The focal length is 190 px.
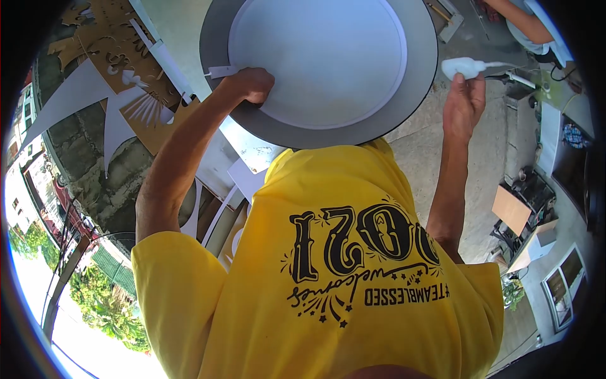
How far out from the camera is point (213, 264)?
19.2 cm

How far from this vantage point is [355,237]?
207mm

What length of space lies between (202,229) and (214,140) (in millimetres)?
571

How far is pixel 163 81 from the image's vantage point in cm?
96.7

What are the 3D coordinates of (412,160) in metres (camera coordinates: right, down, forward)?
(0.853, -0.217, 1.354)

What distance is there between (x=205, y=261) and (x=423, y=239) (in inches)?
9.92

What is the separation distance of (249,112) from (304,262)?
0.37 metres

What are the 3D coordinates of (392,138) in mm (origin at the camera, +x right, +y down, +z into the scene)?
(640, -359, 1267)

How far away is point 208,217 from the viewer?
1054mm

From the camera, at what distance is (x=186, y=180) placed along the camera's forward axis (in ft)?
0.78

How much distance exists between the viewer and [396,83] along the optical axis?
0.40 meters

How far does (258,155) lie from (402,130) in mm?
1123

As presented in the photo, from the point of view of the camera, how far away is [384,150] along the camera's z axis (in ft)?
1.29

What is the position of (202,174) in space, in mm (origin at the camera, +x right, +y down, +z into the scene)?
(-665, -90, 1142)

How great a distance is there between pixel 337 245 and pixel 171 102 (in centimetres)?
139.9

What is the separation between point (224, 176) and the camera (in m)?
1.17

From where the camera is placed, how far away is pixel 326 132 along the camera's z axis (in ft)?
1.50
